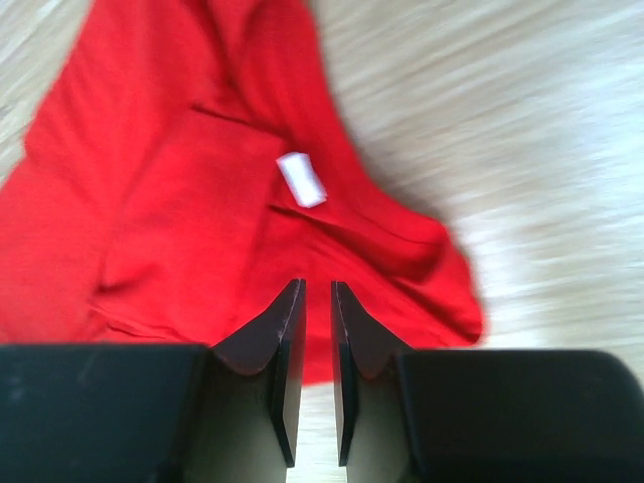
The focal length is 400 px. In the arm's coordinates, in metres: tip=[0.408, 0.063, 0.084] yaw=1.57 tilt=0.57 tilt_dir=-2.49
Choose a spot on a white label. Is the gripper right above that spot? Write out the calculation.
White label: pixel (305, 185)
Spot straight below the gripper: (360, 231)
Offset right in the image ≈ -0.026 m
Offset up in the image ≈ 0.023 m
Image right, in the arm's axes = (cos(yaw), sin(yaw)) = (cos(1.57), sin(1.57)) = (0.001, 1.000)
Image up, in the arm's axes = (-sin(yaw), cos(yaw)) = (-1.000, 0.001)
Move = offset right * image right + offset up * image up = -0.026 * (0.001, 1.000) + 0.023 * (-1.000, 0.001) = (-0.023, -0.026) m
Target = tip + move = (0.408, 0.063) + (-0.023, -0.026) = (0.385, 0.037) m
Length of the move = sqrt((-0.023)^2 + (-0.026)^2) = 0.035 m
Lined up (within 0.02 m)? 0.035 >= 0.02, so no
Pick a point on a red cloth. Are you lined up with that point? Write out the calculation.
Red cloth: pixel (155, 226)
Spot straight below the gripper: (360, 231)
Offset right in the image ≈ -0.127 m
Offset up in the image ≈ -0.014 m
Image right, in the arm's axes = (cos(yaw), sin(yaw)) = (cos(1.57), sin(1.57)) = (0.001, 1.000)
Image up, in the arm's axes = (-sin(yaw), cos(yaw)) = (-1.000, 0.001)
Move = offset right * image right + offset up * image up = -0.127 * (0.001, 1.000) + (-0.014) * (-1.000, 0.001) = (0.014, -0.127) m
Target = tip + move = (0.408, 0.063) + (0.014, -0.127) = (0.422, -0.064) m
Length of the move = sqrt(0.014^2 + (-0.127)^2) = 0.128 m
Lined up (within 0.02 m)? 0.128 >= 0.02, so no
